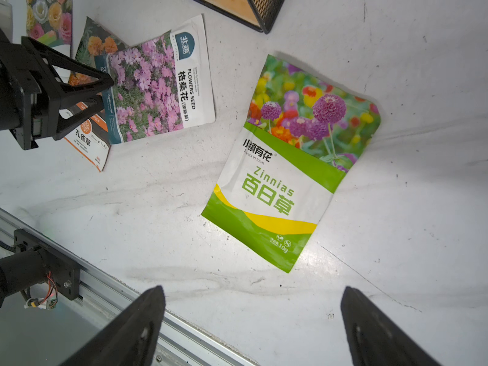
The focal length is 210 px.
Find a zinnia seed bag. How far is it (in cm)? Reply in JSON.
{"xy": [310, 126], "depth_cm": 19.6}
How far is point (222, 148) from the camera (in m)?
0.241
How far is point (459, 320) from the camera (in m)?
0.182
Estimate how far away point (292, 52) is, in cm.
20.2
